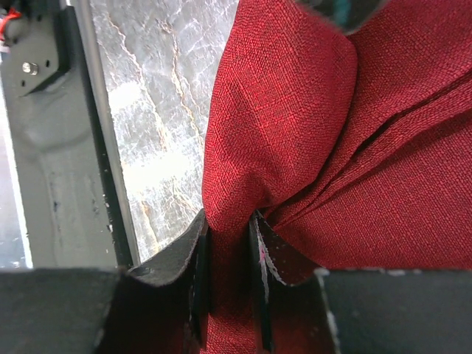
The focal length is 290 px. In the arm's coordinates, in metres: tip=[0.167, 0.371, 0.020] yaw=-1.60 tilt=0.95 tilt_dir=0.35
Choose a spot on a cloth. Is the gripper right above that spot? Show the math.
Cloth: pixel (340, 136)
Going straight down, the gripper lands at: (239, 215)
Offset right in the image ~ 0.054 m
Offset up in the image ~ 0.038 m
Image right, in the arm's axes = (cos(yaw), sin(yaw)) = (cos(-1.60), sin(-1.60)) = (-0.029, -1.000)
Image up, in the arm's axes = (-sin(yaw), cos(yaw)) = (1.000, -0.029)
Move = offset right * image right + offset up * image up = 0.054 * (-0.029, -1.000) + 0.038 * (1.000, -0.029) = (0.036, -0.055) m
Goal = tip + move = (0.167, 0.371) + (0.036, -0.055) = (0.203, 0.316) m
Distance to move = sqrt(0.036**2 + (-0.055)**2) = 0.066 m
Lined up (within 0.02 m)? 0.066 >= 0.02, so no
